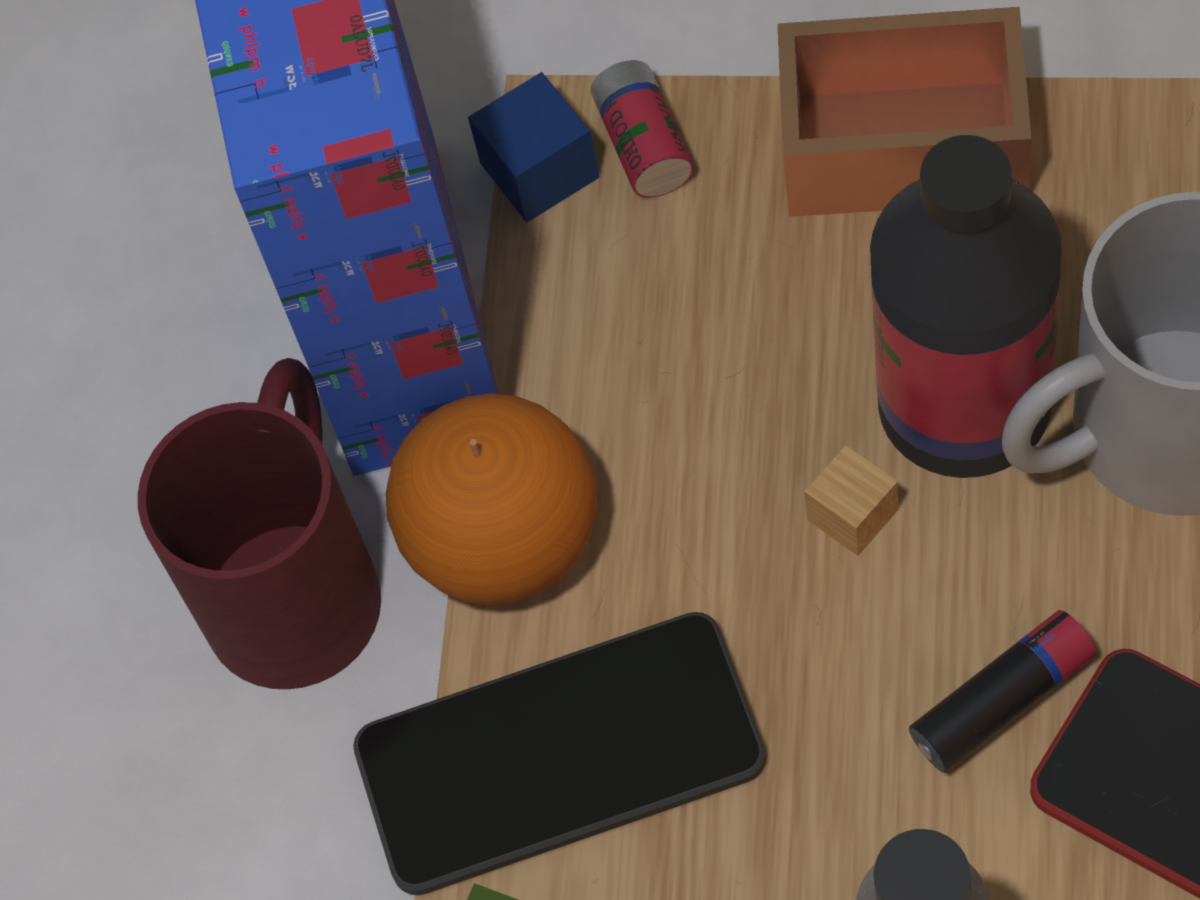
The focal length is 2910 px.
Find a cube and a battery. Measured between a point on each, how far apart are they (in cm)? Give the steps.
Cube: at (851, 500), depth ≈ 106.4 cm
Battery: at (1002, 691), depth ≈ 102.8 cm
Difference across the image ≈ 8.4 cm
Depth difference = 106.4 − 102.8 = 3.6 cm
Total distance = √(difference across the image² + depth difference²) = √(8.4² + 3.6²) = 9.1 cm
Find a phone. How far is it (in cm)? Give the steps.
Location: (558, 753)
Edge pixels: (373, 816), (742, 689)
Span in pixels = √((742 − 373)² + (816 − 689)²) = 390 px
True span ≈ 14.0 cm
Distance from the camera = focal length × true span ÷ span in pixels = 2910 × 14.0 ÷ 390 = 104.5 cm
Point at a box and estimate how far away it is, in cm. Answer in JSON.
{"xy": [348, 210], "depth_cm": 95.9}
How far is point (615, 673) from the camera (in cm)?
106.1
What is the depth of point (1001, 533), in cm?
107.8
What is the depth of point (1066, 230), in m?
1.133
